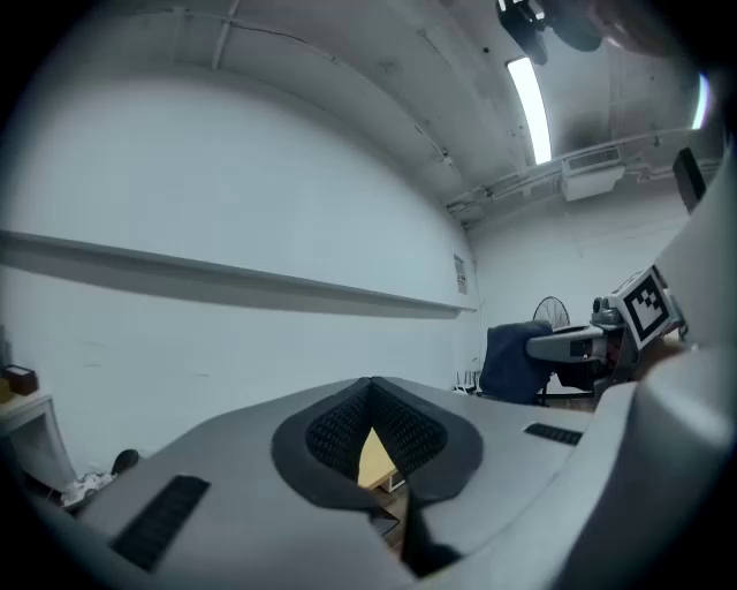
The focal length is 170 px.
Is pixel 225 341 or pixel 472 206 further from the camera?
pixel 472 206

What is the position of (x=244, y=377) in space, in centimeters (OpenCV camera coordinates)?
(-63.6, 41.6, 72.2)

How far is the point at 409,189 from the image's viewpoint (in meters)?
1.85

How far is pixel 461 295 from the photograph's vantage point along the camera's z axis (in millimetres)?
2270

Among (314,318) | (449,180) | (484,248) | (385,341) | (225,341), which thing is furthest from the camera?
(484,248)

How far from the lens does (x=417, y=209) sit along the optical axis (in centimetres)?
186.0

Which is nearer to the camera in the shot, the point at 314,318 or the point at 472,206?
the point at 314,318

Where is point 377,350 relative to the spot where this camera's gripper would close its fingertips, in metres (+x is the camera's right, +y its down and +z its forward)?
(0.048, 0.379, 1.207)

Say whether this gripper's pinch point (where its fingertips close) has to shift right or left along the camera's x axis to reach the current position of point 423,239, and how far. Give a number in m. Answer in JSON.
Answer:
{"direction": "right", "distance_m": 0.570}

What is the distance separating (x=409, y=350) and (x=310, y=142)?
1939 millimetres

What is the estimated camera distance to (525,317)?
2167 mm

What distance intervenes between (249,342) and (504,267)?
3.52 meters

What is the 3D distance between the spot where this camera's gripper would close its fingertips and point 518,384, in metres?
0.23

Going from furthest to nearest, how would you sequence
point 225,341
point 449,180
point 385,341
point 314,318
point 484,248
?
point 484,248
point 449,180
point 385,341
point 314,318
point 225,341

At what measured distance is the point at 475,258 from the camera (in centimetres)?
300.1

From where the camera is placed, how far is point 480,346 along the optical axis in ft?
8.73

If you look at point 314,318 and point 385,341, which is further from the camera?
point 385,341

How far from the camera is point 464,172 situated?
1970 millimetres

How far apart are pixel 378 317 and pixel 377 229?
2.297 feet

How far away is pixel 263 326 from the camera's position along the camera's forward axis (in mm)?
837

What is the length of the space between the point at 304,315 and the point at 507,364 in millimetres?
994

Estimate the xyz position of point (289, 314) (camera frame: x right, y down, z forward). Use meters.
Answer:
(-0.463, 0.106, 0.944)

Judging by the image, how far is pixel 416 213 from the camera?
1.81 meters

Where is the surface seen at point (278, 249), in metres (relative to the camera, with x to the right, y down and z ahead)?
(-0.459, -0.231, 0.794)

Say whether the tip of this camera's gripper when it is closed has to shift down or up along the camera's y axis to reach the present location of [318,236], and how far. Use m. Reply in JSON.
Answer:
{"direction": "up", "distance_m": 0.396}

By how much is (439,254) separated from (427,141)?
1.37m

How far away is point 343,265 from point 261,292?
496 millimetres
